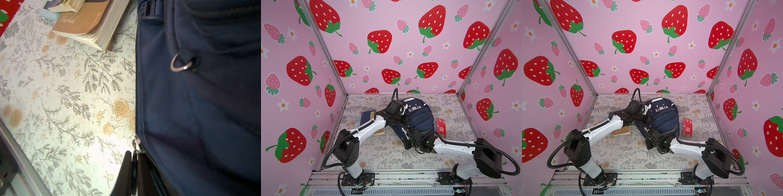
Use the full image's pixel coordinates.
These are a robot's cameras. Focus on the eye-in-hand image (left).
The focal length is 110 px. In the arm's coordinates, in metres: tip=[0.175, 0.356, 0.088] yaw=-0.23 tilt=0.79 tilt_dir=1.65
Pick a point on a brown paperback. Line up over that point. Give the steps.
Brown paperback: at (87, 19)
Spot straight below the gripper: (133, 156)
Offset right in the picture ~ -0.087 m
Offset up in the picture ~ 0.184 m
Picture right, in the arm's axes = (cos(yaw), sin(yaw)) = (cos(-0.23), sin(-0.23)) = (0.974, -0.228)
Picture up, in the arm's axes = (-sin(yaw), cos(yaw)) = (0.228, 0.974)
Move = offset right * picture right + offset up * picture up = -0.087 * (0.974, -0.228) + 0.184 * (0.228, 0.974) = (-0.043, 0.199) m
Target = tip + move = (0.175, 0.356) + (-0.043, 0.199) = (0.132, 0.555) m
Distance to move = sqrt((-0.043)**2 + 0.199**2) = 0.204 m
Lined up before the move (within 0.02 m)? 0.204 >= 0.02, so no
